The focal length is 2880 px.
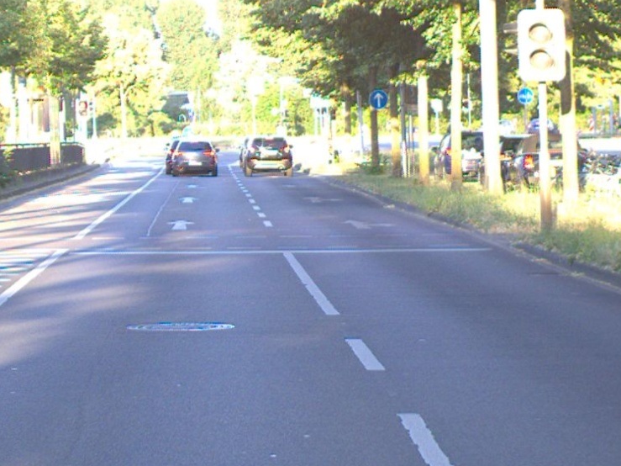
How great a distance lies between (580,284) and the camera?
92.6ft

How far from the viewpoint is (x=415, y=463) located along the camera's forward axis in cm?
1315

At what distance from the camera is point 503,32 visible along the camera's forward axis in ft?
211

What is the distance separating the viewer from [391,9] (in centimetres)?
7630

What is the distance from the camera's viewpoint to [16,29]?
7324cm

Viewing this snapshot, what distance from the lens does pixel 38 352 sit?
782 inches
